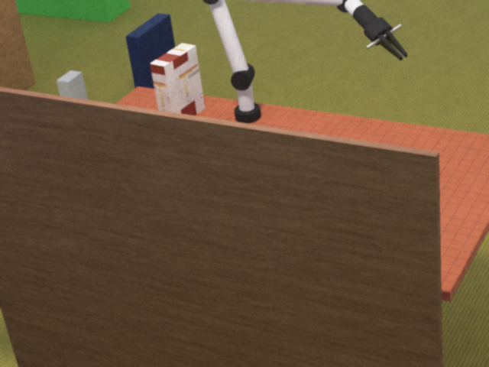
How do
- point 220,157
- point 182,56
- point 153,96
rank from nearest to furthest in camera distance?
1. point 220,157
2. point 182,56
3. point 153,96

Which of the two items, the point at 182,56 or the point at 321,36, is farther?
the point at 321,36

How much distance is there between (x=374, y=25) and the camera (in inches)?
116.92

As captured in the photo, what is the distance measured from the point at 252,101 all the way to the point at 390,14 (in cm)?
246.8

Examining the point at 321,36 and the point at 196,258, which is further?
the point at 321,36

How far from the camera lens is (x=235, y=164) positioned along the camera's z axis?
2241mm

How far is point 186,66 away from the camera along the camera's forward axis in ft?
10.09

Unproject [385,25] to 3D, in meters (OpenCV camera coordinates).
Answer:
(0.415, -0.465, 2.958)

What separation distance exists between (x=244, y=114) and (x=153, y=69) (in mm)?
307

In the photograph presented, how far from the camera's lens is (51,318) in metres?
2.88

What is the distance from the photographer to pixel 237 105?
3119 mm

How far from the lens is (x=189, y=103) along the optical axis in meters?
3.13

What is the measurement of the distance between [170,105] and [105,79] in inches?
81.55

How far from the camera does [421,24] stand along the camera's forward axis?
17.012 ft

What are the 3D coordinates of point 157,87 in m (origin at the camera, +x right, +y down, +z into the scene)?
(-0.263, -0.291, 3.049)

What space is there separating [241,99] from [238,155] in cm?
86.3

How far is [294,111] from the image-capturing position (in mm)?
3120

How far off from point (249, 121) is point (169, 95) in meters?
0.26

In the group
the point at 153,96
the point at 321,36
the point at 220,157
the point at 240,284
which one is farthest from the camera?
the point at 321,36

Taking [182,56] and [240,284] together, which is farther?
[182,56]

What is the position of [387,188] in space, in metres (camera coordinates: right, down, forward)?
(0.296, 0.010, 2.074)

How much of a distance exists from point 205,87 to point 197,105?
5.510ft

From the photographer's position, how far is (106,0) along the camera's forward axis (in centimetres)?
565.2
